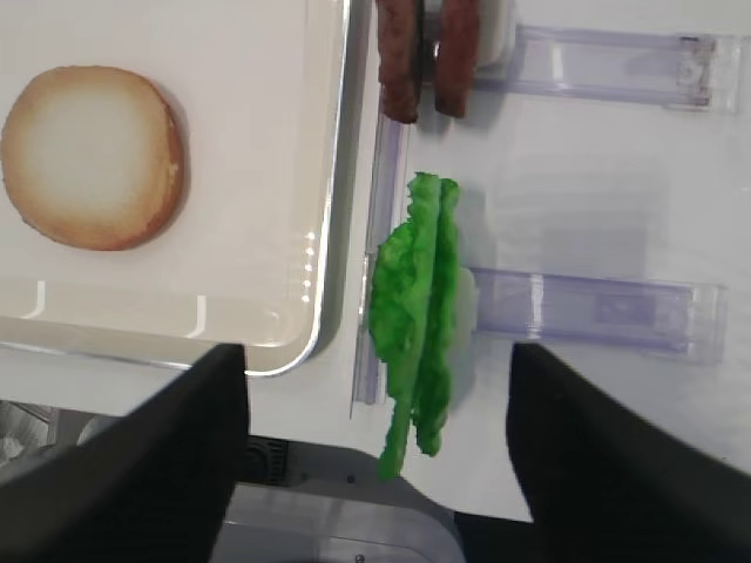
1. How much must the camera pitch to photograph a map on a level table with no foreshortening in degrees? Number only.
6
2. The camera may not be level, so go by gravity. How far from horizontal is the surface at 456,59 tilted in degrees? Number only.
39
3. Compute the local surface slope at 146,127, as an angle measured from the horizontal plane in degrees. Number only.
7
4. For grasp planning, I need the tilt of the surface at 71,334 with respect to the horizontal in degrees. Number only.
61
